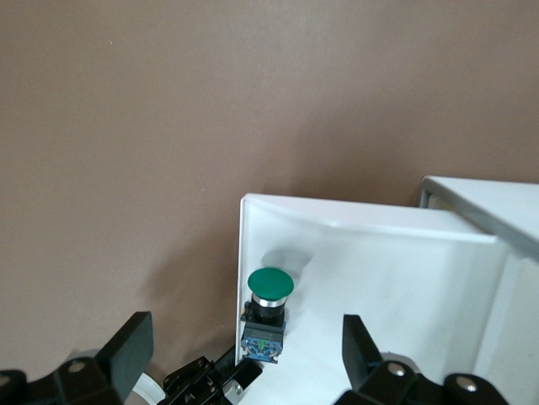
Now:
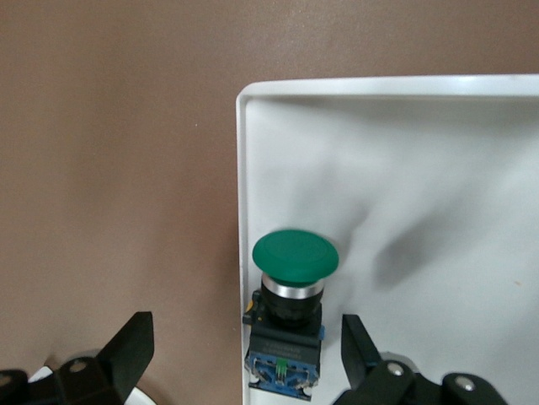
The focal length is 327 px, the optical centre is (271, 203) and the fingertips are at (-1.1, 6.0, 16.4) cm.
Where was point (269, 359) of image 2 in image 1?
[255, 341]
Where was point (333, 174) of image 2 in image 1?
[293, 241]
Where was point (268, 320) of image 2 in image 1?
[255, 318]
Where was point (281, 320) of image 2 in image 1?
[262, 318]
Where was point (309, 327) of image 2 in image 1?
[277, 322]
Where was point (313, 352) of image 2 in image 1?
[279, 335]
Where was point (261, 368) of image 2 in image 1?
[250, 346]
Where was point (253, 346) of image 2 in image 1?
[245, 333]
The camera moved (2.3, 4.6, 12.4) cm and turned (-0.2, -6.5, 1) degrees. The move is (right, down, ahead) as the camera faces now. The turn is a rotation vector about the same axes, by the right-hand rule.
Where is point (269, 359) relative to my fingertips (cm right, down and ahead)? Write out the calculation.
In image 1: (255, 341)
Lens distortion: small
Corrected for the turn = (255, 341) rotated by (0.2, 6.5, -1) degrees = (295, 340)
Shift in x = 295 - 269 = 26 px
Pixels from centre = 295 - 271 = 24 px
Depth = (focal length · move right - pixels from centre · move ahead) / shift = (327 · 2.3 - 24 · 12.4) / 26 = (752.1 - 297.6) / 26 = 454.5 / 26 = 17.5 cm
Right of the camera = (x - centre x) · depth / focal length = (269 - 271) · 17.5 / 327 = -0.1 cm
Down from the camera = (y - centre y) · depth / focal length = (359 - 203) · 17.5 / 327 = 8.3 cm
Offset = (right, down, depth) - fingertips = (-0.1, 8.3, 17.5) - (-1.1, 6.0, 16.4) = (1.0, 2.3, 1.1) cm
Would closing now pinch that exact spot? no
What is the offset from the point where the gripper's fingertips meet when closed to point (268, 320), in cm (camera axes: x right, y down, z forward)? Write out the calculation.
In image 1: (255, 318)
Lens distortion: small
Corrected for the turn = (255, 318) rotated by (0.2, 6.5, -1) degrees = (294, 317)
Shift in x = 294 - 268 = 26 px
Pixels from centre = 294 - 271 = 23 px
Depth = (focal length · move right - pixels from centre · move ahead) / shift = (327 · 2.3 - 23 · 12.4) / 26 = (752.1 - 285.2) / 26 = 466.9 / 26 = 18.0 cm
Right of the camera = (x - centre x) · depth / focal length = (268 - 271) · 18.0 / 327 = -0.2 cm
Down from the camera = (y - centre y) · depth / focal length = (320 - 203) · 18.0 / 327 = 6.4 cm
Offset = (right, down, depth) - fingertips = (-0.2, 6.4, 18.0) - (-1.1, 6.0, 16.4) = (0.9, 0.4, 1.6) cm
Would closing now pinch that exact spot? no
